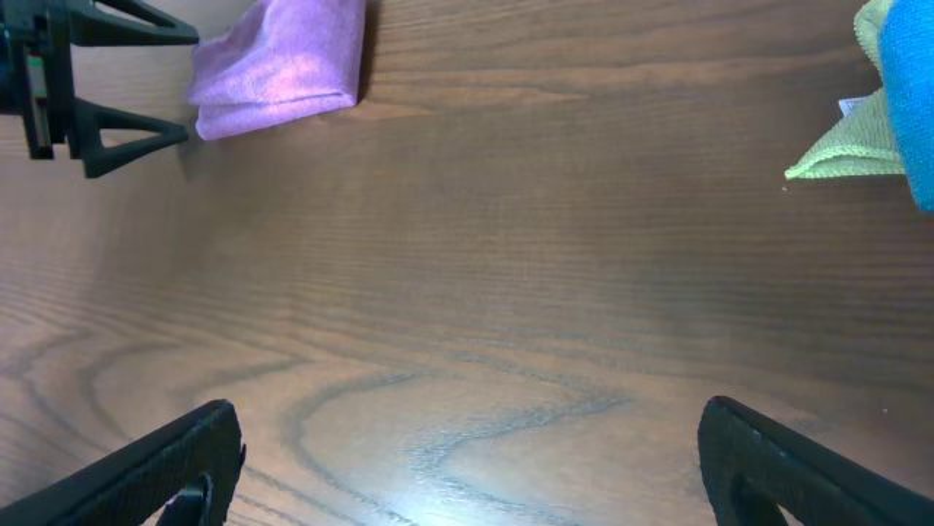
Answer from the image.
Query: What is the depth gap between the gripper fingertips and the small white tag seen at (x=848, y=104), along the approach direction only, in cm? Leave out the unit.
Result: 17.9
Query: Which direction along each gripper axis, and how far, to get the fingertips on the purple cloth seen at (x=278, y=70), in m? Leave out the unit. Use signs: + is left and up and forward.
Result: [0.141, 0.054, 0.307]
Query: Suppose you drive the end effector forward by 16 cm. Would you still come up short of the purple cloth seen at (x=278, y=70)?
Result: yes
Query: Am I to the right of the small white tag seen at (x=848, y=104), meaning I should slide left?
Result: no
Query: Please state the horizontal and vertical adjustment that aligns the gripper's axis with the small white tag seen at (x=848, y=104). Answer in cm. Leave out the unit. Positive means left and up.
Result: [-19.4, 4.5]
